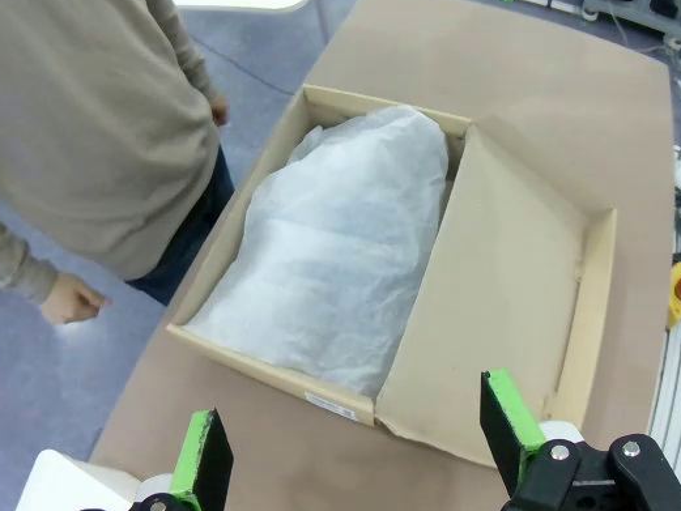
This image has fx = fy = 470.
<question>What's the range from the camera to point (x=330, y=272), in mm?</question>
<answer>Point (x=330, y=272) sits about 440 mm away.</answer>
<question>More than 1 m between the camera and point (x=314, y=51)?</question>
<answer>Yes</answer>
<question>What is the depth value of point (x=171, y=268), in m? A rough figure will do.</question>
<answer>Roughly 0.77 m.</answer>
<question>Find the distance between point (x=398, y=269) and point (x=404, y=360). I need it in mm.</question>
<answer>It's about 96 mm.</answer>
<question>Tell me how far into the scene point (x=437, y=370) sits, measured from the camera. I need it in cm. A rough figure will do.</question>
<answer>I'd say 41 cm.</answer>
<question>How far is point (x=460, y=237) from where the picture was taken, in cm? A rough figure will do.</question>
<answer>The camera is 45 cm from point (x=460, y=237).</answer>
